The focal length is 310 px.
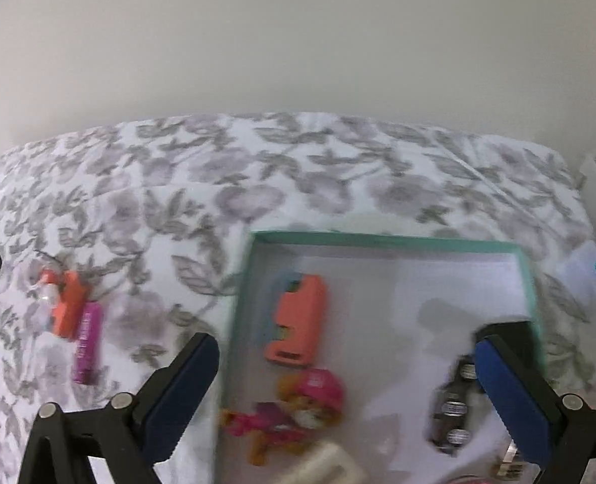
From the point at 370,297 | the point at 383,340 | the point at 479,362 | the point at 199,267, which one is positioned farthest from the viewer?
the point at 199,267

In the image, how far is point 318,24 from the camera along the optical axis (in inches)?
12.11

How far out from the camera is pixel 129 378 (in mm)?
221

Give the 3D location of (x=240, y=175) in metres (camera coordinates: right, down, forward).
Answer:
(-0.065, -0.073, 0.334)

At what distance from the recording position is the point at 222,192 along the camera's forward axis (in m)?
0.319

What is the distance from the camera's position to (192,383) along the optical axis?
89 millimetres

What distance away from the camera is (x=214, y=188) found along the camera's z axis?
1.062 ft

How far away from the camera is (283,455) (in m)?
0.179

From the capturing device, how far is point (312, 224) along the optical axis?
287mm

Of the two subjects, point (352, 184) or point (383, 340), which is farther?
point (352, 184)

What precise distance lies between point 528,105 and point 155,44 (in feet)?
1.772

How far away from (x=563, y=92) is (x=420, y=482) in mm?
481

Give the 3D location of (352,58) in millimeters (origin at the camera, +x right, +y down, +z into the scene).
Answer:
(60, -230, 333)

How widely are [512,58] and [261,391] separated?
45.1 cm

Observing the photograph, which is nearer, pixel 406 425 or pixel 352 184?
pixel 406 425

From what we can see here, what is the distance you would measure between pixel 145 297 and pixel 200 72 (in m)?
0.318

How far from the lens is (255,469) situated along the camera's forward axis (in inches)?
6.88

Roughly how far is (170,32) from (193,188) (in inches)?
9.67

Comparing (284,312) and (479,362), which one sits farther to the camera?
(284,312)

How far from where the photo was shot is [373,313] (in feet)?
0.760

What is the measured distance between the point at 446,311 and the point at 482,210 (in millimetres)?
126

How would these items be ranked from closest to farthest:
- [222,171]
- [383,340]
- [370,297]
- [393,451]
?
[393,451]
[383,340]
[370,297]
[222,171]

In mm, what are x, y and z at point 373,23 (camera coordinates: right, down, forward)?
(79, -260, 291)
